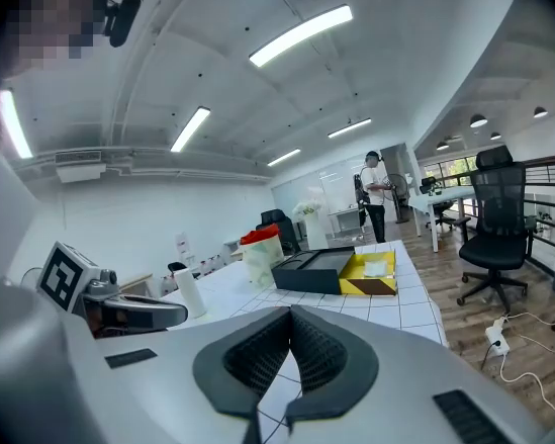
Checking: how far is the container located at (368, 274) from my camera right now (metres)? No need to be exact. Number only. 0.4
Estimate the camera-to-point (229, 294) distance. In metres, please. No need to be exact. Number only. 0.6
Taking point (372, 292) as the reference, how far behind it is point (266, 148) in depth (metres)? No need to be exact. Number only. 4.8
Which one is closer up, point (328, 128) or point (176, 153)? point (176, 153)
